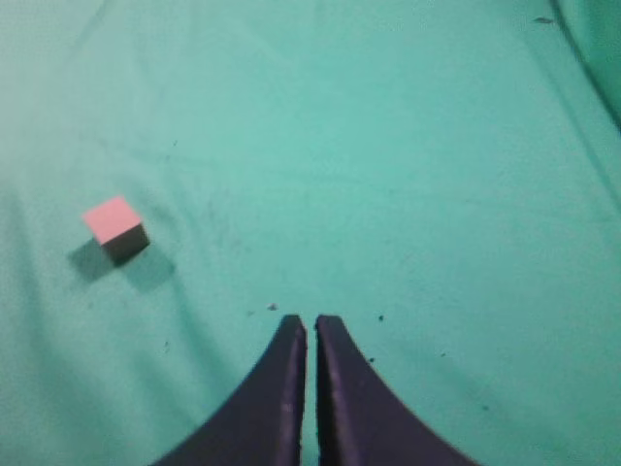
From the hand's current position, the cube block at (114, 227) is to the left.
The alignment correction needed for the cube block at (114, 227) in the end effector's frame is 0.126 m to the left and 0.066 m down.
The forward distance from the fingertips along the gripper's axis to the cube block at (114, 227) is 0.192 m.
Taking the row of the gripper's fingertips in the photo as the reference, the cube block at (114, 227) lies above it.
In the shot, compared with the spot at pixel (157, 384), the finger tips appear higher.
